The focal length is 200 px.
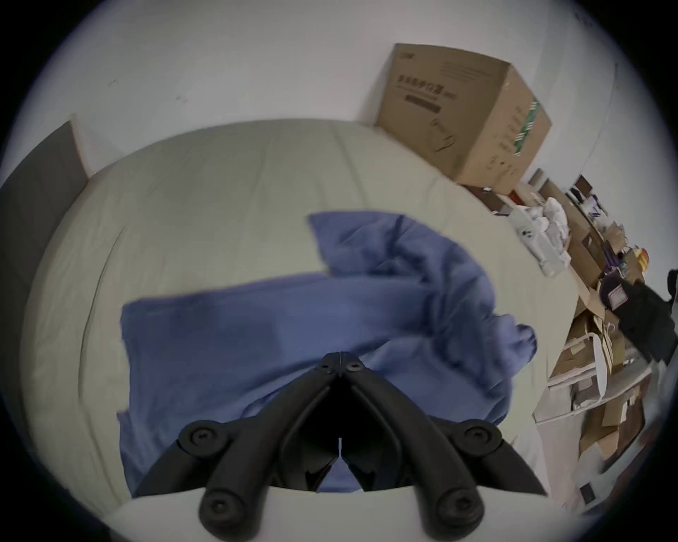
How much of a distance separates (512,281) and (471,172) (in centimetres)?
43.6

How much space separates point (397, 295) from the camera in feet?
0.79

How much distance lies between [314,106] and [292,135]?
1.111 feet

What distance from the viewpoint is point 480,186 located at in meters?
0.62

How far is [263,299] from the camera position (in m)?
0.22

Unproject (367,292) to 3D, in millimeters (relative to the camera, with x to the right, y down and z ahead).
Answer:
(34, 24, 238)

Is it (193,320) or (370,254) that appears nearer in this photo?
(193,320)

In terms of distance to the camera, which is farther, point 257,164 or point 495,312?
point 257,164

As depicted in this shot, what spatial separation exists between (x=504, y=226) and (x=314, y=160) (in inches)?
23.57

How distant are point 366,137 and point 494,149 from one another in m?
0.48

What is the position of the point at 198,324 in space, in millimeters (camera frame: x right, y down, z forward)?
(-158, 59, 187)

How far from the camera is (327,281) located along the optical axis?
243mm

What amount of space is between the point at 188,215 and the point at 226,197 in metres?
0.08

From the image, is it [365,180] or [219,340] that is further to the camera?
[365,180]

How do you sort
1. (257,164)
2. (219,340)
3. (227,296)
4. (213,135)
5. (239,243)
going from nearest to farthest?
(219,340)
(227,296)
(239,243)
(257,164)
(213,135)

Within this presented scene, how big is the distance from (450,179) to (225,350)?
765mm

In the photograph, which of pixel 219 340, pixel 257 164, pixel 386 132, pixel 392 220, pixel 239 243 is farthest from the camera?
pixel 386 132

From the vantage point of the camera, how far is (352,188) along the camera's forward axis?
0.40m

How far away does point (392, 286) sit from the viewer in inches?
9.57

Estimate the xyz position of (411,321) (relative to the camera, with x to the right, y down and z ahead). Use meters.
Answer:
(0.089, 0.061, 0.232)

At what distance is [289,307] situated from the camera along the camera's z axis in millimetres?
220

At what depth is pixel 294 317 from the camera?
0.21m

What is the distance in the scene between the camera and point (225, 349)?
0.588 feet
